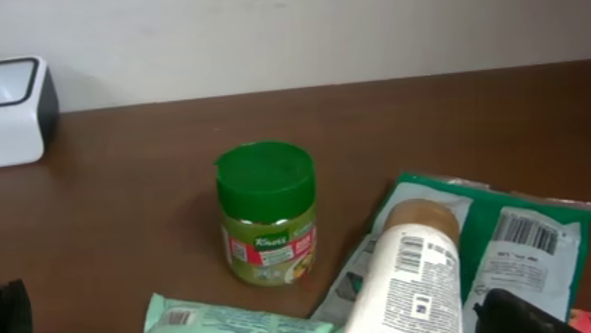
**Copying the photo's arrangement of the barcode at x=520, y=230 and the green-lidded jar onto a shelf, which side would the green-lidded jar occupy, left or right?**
left

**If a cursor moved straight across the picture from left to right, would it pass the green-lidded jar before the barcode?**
yes

